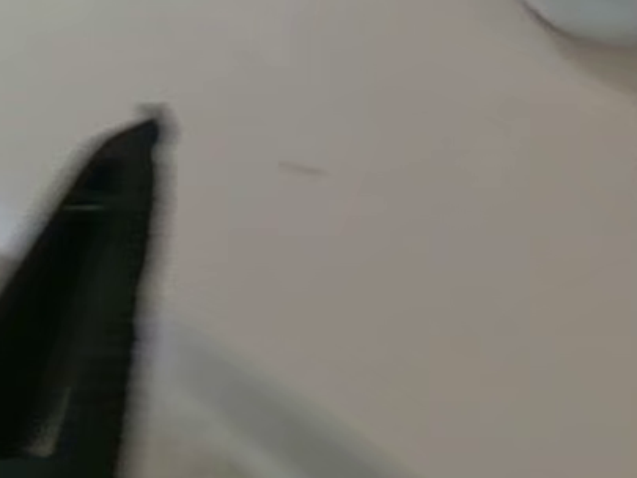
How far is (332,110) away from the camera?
1.023 ft

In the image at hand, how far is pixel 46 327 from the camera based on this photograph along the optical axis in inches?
3.91

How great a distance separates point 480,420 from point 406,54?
126 millimetres

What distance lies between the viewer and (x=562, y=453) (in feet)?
0.808

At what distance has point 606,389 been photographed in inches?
10.02

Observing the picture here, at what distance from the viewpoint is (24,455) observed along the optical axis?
8.7 cm

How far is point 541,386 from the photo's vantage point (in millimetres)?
256

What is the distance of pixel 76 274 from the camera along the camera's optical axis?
0.105 metres

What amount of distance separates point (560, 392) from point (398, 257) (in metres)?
0.057

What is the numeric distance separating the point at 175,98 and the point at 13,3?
0.251 feet

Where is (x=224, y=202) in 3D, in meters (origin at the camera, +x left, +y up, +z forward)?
(0.027, 0.011, 0.295)

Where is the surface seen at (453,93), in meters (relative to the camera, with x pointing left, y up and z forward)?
(-0.042, 0.045, 0.313)

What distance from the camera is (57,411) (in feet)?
0.300

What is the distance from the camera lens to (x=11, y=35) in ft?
1.117

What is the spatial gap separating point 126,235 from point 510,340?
17.2cm

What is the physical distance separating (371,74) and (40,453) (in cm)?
24.6

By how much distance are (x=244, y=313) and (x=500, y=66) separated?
0.378 ft

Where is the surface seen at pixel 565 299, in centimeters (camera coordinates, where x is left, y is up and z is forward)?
(-6.5, -1.6, 27.0)
